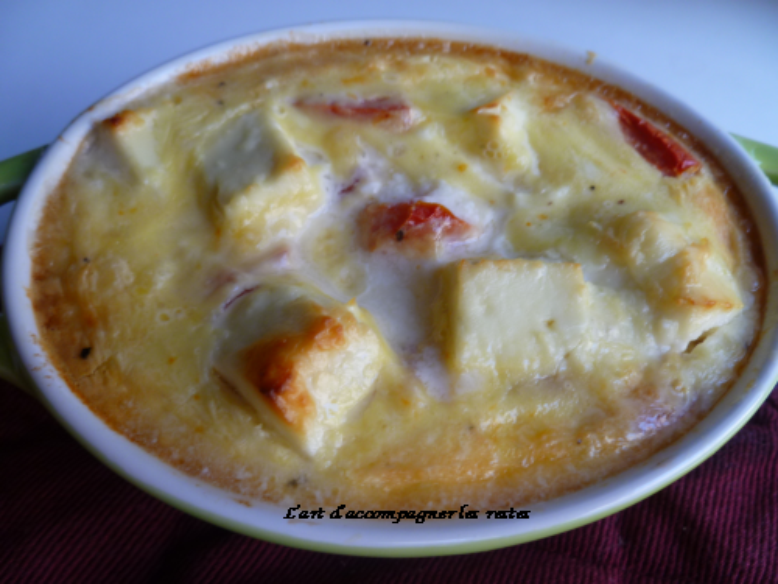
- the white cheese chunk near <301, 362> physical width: 3.1 cm
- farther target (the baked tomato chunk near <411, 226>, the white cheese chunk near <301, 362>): the baked tomato chunk
